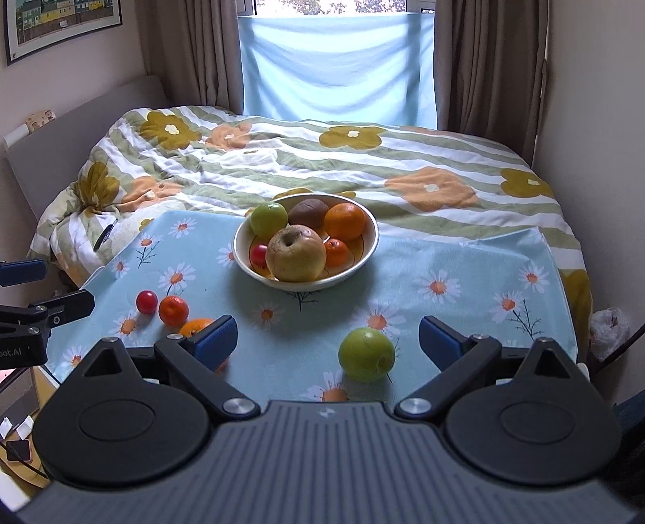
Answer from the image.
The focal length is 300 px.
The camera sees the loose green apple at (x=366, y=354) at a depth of 25.1 cm.
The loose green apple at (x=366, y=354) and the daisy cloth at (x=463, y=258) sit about 22.5 cm from each other.
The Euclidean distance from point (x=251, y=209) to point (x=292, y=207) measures 40.6 cm.
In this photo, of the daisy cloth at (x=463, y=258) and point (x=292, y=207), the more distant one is point (x=292, y=207).
